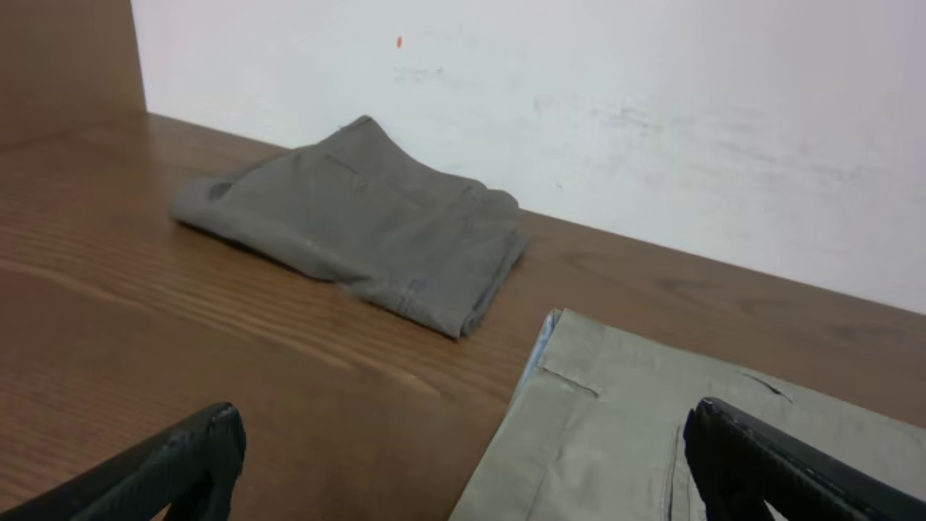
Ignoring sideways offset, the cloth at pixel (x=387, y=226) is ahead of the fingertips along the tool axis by 0.343 meters.
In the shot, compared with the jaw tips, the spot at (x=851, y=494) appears lower.
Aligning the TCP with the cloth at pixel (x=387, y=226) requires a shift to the left.
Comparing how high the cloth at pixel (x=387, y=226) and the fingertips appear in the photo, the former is higher.
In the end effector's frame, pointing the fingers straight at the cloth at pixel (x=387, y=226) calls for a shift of 0.075 meters left and 0.094 meters down.
